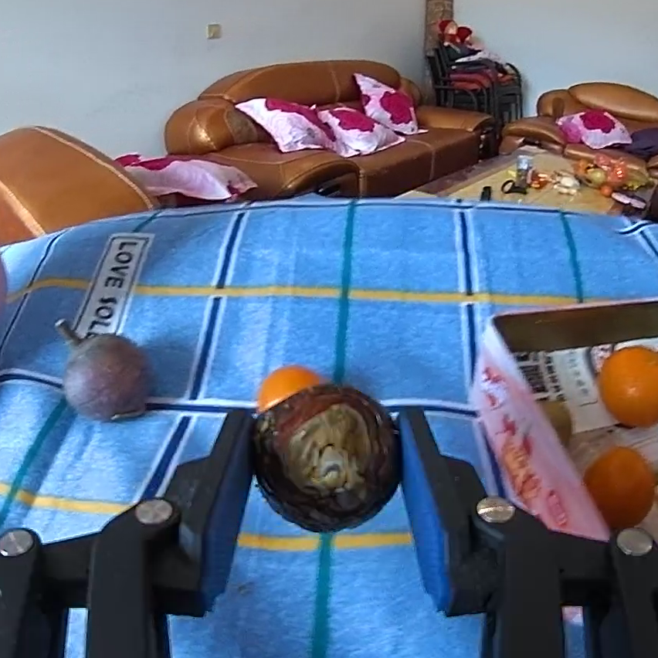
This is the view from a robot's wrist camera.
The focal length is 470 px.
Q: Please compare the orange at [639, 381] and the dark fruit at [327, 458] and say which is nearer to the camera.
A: the dark fruit
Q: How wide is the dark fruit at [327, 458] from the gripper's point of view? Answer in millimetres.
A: 35 mm
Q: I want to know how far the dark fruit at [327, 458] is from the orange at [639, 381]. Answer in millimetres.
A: 185 mm
